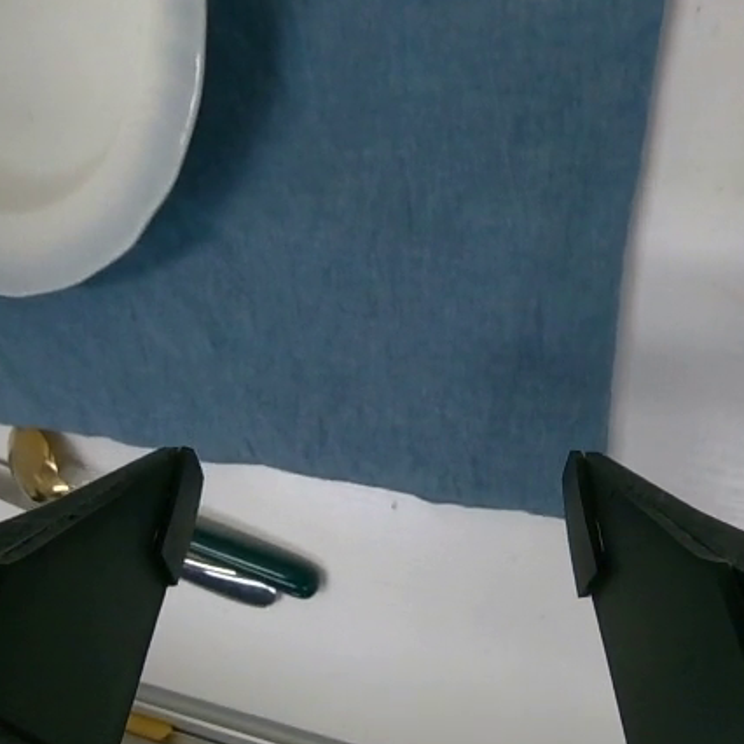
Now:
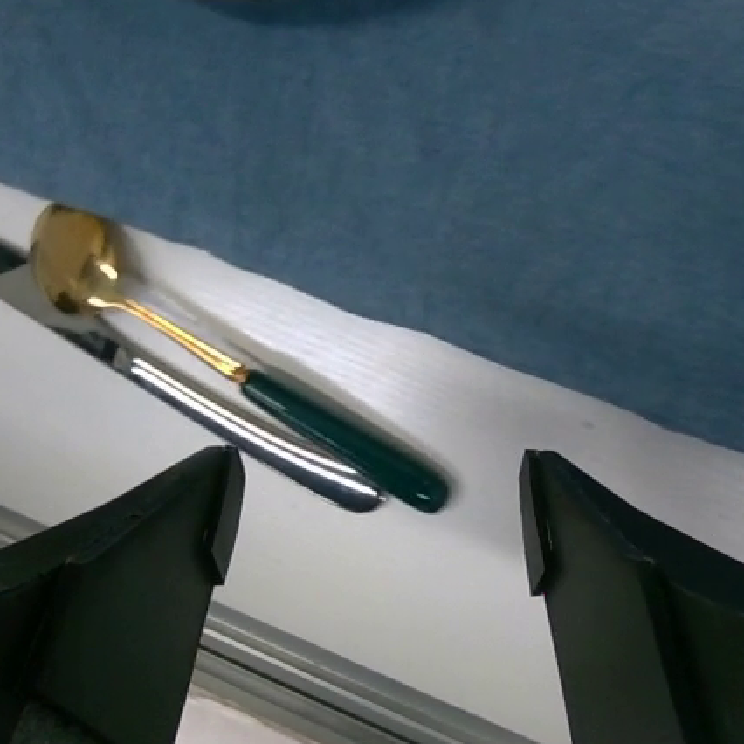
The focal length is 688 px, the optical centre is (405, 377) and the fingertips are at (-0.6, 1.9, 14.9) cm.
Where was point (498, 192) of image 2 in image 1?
[268, 360]
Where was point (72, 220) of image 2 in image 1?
[27, 436]
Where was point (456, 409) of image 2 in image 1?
[305, 516]
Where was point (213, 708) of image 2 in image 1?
out of view
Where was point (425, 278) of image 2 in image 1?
[239, 429]
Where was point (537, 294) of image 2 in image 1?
[315, 423]
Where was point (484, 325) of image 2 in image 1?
[292, 453]
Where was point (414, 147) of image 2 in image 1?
[208, 342]
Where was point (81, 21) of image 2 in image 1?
out of view
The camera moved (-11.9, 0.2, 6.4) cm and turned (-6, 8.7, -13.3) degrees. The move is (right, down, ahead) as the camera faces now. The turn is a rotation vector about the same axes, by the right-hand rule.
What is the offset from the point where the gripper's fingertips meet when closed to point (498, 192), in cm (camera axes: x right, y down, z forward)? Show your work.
In image 1: (268, 360)
Lens distortion: small
With the camera's turn undone = (268, 360) rotated by (6, -8.7, 13.3) degrees = (171, 240)
Disparity in x = 171 - 498 = -327 px
Pixels from centre = 171 - 405 = -234 px
Depth = (focal length × move right - pixels from centre × move ahead) / disparity = (688 × (-11.9) - (-234) × 6.4) / (-327) = (-8187.2 - (-1497.6)) / (-327) = -6689.6 / (-327) = 20.5 cm
Right of the camera = (x - centre x) × depth / focal length = (498 - 405) × 20.5 / 688 = 2.8 cm
Down from the camera = (y - centre y) × depth / focal length = (192 - 377) × 20.5 / 688 = -5.5 cm
From the fingertips = (right, down, depth) - fingertips = (2.8, -5.5, 20.5) - (-0.6, 1.9, 14.9) = (3.4, -7.4, 5.6) cm
Between the fingers? no
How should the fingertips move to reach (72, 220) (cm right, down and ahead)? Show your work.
In image 1: (27, 436)
Lens distortion: small
With the camera's turn undone = (27, 436) rotated by (6, -8.7, 13.3) degrees = (-119, 256)
Disparity in x = -119 - 72 = -191 px
Pixels from centre = -119 - 405 = -524 px
Depth = (focal length × move right - pixels from centre × move ahead) / disparity = (688 × (-11.9) - (-524) × 6.4) / (-191) = (-8187.2 - (-3353.6)) / (-191) = -4833.6 / (-191) = 25.3 cm
Right of the camera ≈ -12.4 cm
Down from the camera ≈ -5.8 cm
From the fingertips = (right, down, depth) - fingertips = (-12.4, -5.8, 25.3) - (-0.6, 1.9, 14.9) = (-11.8, -7.7, 10.4) cm
Between the fingers? no
